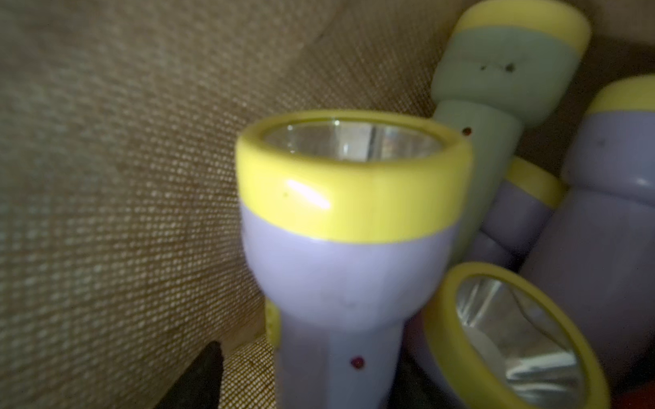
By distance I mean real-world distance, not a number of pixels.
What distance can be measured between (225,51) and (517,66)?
9.6 cm

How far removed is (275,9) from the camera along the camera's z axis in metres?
0.064

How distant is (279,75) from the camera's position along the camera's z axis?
7.4 centimetres

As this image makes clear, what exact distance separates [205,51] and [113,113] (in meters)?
0.023

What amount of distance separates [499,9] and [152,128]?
0.118m

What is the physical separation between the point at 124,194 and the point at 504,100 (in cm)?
12.2

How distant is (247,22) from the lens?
0.061 metres

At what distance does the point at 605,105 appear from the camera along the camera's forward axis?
9.3 cm

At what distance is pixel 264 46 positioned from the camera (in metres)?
0.067

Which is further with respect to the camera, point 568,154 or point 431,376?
point 568,154

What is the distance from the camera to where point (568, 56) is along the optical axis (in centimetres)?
9.9

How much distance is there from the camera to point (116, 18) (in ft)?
0.154

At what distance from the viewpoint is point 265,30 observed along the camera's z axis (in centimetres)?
6.5

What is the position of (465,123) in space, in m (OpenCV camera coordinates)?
(0.051, -0.028, 0.106)

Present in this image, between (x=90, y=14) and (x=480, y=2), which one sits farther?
(x=480, y=2)

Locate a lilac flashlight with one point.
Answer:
(339, 261)

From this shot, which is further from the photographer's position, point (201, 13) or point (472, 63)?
point (472, 63)

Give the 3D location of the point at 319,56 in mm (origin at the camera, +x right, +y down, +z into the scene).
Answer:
(-3, -40, 79)
